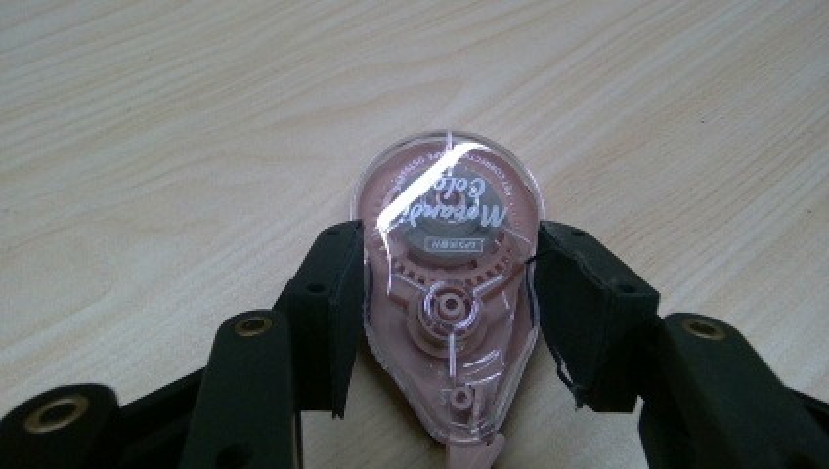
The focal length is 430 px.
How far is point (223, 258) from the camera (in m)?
0.119
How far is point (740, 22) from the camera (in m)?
0.171
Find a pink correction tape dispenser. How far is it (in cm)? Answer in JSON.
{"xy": [446, 206], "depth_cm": 10.2}
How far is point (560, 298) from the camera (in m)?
0.086
